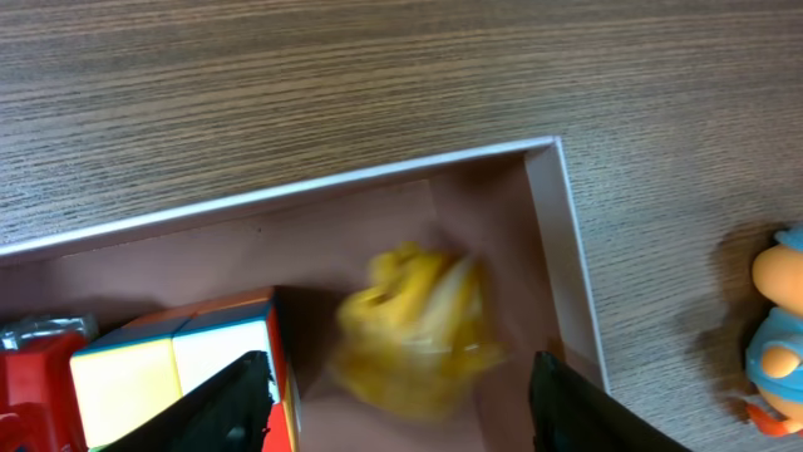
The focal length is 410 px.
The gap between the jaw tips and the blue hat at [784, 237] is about 21.9 centimeters.
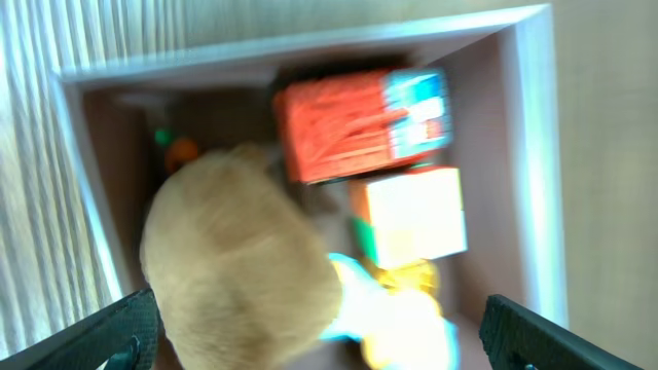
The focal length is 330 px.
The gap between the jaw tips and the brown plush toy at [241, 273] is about 4.7 centimeters.
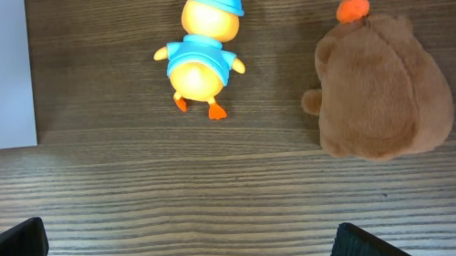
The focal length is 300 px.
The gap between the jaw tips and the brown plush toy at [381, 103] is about 16.5 centimeters.
